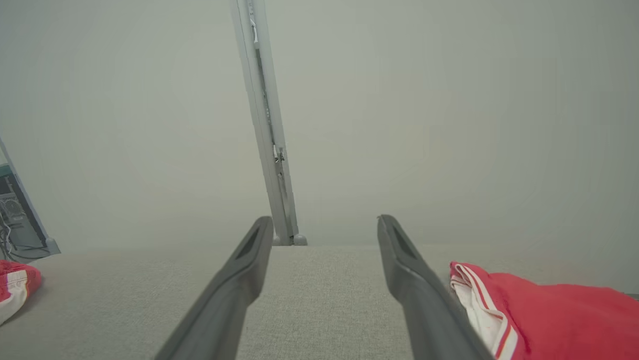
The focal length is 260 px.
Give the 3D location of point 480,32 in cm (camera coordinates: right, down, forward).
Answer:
(32.2, -29.4, 52.5)

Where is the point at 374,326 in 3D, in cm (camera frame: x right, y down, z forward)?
(5.7, 15.2, 25.6)

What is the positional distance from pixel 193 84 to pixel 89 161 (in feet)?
1.509

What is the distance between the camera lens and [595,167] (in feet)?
1.776

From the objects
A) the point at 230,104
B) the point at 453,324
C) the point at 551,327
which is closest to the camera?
the point at 453,324

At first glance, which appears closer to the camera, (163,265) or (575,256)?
(163,265)

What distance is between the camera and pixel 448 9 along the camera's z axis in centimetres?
52.7

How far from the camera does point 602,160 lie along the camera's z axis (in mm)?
534

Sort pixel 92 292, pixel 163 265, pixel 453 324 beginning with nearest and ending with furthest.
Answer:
pixel 453 324 < pixel 92 292 < pixel 163 265

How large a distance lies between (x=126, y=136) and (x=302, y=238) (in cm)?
58.8

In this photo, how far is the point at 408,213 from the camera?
0.665m

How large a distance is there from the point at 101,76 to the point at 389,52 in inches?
29.58

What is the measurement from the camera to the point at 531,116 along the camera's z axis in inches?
21.44

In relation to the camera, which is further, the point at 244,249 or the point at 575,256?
the point at 575,256

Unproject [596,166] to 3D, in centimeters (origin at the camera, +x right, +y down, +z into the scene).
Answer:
(60.8, -3.2, 54.0)

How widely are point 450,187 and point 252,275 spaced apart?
644 millimetres

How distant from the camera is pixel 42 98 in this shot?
0.765m

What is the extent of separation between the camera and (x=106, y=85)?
2.340ft

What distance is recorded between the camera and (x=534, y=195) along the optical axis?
588 millimetres

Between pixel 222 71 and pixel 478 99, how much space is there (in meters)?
0.587

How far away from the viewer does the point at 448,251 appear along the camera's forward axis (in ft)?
1.284

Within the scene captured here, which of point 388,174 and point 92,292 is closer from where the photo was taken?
point 92,292

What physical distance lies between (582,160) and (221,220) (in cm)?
91.8
